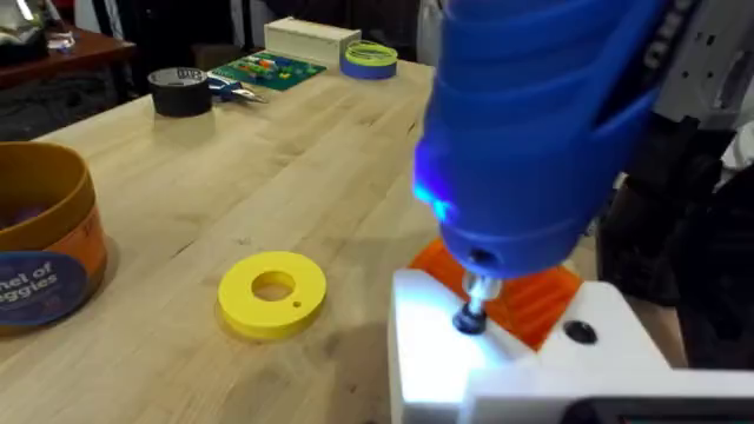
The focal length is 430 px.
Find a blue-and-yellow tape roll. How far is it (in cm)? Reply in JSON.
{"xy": [368, 57], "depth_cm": 88.8}
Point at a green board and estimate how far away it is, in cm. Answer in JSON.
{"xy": [265, 71], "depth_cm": 83.3}
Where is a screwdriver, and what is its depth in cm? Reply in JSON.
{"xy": [530, 131], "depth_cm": 10.3}
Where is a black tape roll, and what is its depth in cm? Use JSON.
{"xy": [180, 90], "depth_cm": 63.8}
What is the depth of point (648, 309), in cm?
39.9
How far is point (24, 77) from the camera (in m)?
1.07
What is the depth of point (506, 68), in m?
0.10
